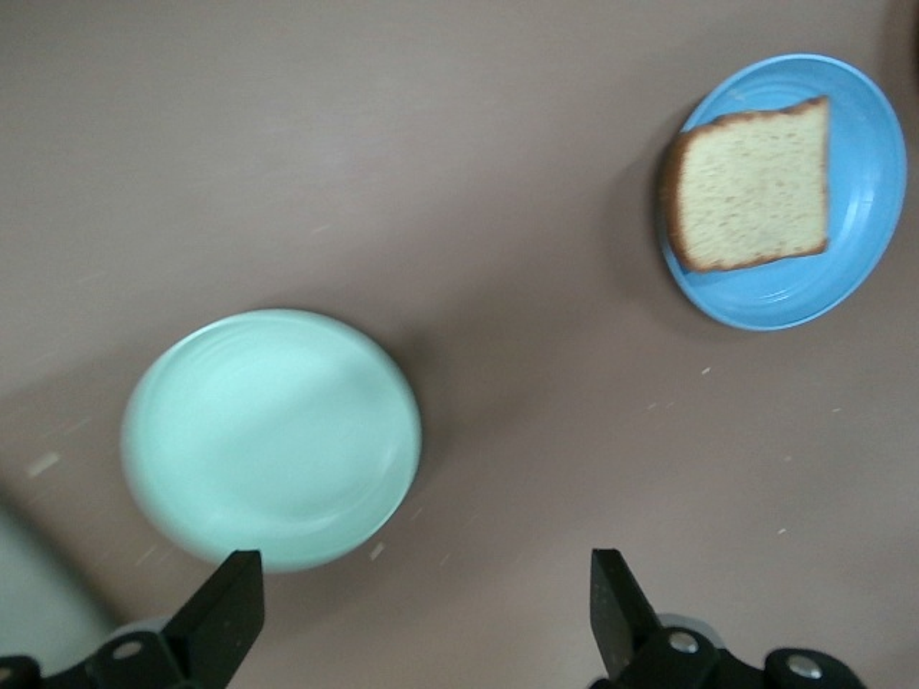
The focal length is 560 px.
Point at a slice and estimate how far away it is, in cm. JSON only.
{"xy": [744, 197], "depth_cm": 39.5}
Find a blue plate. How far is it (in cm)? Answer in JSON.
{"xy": [777, 294], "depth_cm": 44.8}
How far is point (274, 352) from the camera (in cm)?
39.7
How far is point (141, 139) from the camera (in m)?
0.36
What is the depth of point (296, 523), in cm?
43.6
